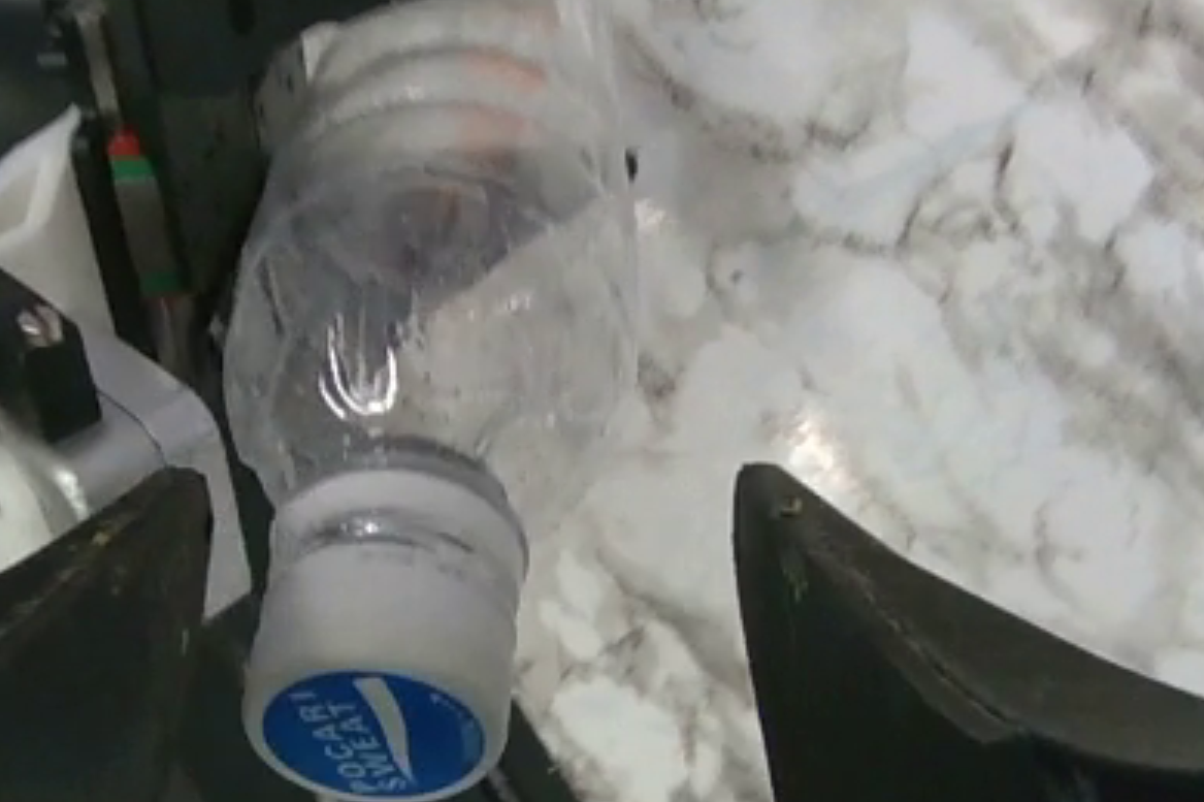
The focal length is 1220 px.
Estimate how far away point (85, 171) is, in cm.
19.3
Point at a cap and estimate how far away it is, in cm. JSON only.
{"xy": [382, 661], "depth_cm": 12.7}
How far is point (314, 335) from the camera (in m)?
0.166
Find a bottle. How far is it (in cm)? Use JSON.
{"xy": [431, 323], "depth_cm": 16.4}
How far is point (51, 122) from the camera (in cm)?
21.7
